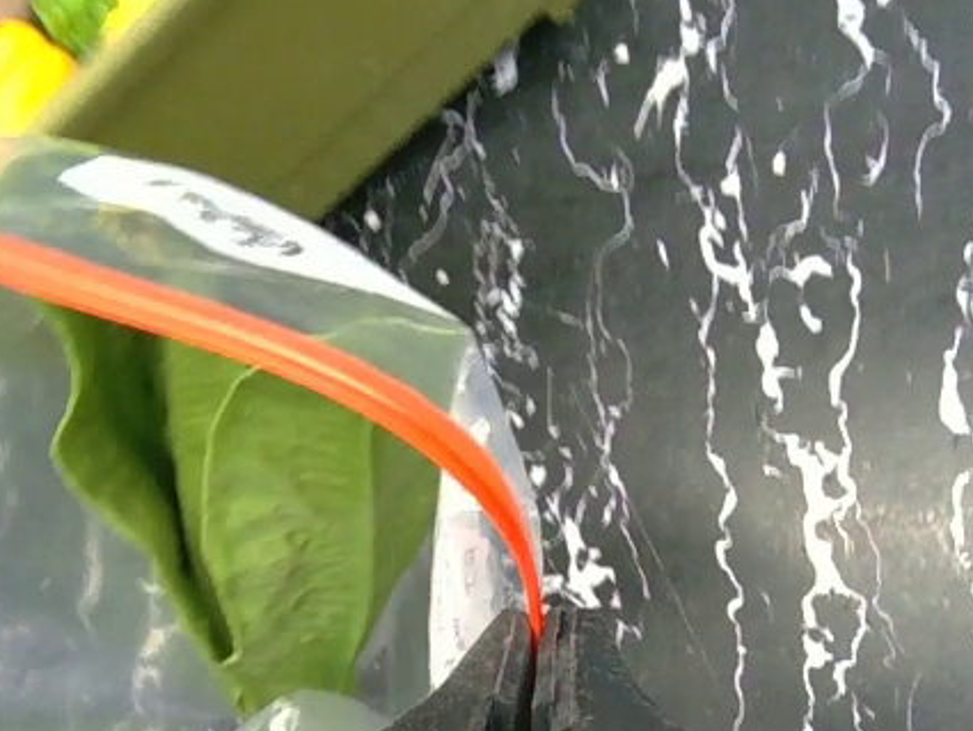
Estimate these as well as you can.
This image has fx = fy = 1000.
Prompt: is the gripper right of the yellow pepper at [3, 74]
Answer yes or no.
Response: Yes

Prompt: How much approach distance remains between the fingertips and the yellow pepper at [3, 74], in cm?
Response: 34.6 centimetres from the fingertips.

